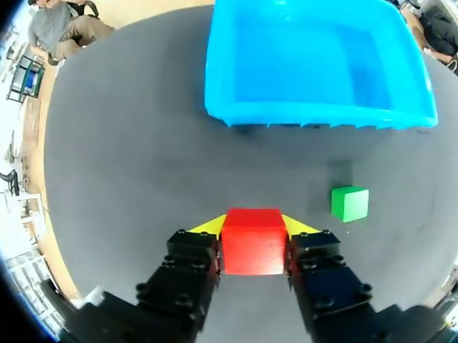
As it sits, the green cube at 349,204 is 1.1 inches tall.
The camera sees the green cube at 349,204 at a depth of 5.6 inches.
